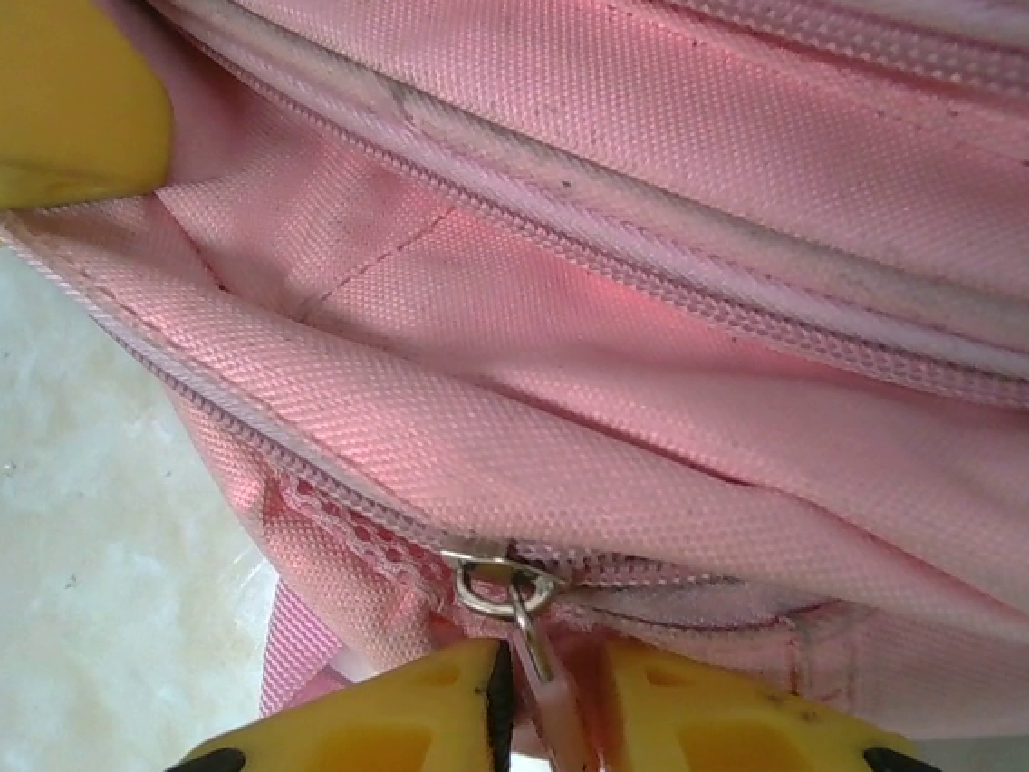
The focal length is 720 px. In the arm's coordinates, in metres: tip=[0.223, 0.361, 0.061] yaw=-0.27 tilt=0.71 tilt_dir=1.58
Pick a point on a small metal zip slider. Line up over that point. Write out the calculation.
Small metal zip slider: at (499, 580)
Spot straight below the gripper: (557, 675)
Offset right in the picture ~ -0.003 m
Offset up in the picture ~ 0.013 m
Picture right, in the arm's axes = (cos(yaw), sin(yaw)) = (cos(-0.27), sin(-0.27)) = (0.964, -0.267)
Picture up, in the arm's axes = (-sin(yaw), cos(yaw)) = (0.267, 0.964)
Move = offset right * picture right + offset up * picture up = -0.003 * (0.964, -0.267) + 0.013 * (0.267, 0.964) = (0.001, 0.013) m
Target = tip + move = (0.223, 0.361) + (0.001, 0.013) = (0.224, 0.374) m
Length of the move = sqrt(0.001**2 + 0.013**2) = 0.013 m
Already lined up (within 0.02 m)? 0.013 < 0.02, so yes
